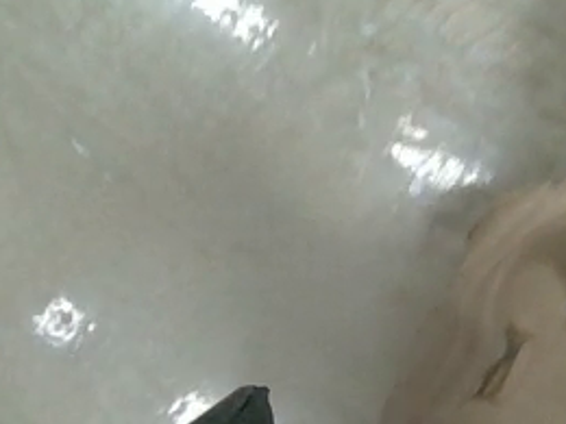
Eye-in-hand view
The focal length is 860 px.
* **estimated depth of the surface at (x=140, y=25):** 22 cm
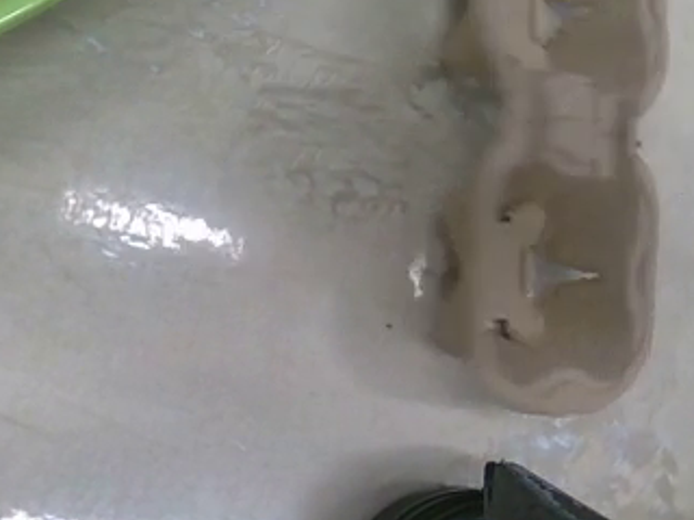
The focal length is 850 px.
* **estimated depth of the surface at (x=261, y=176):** 33 cm
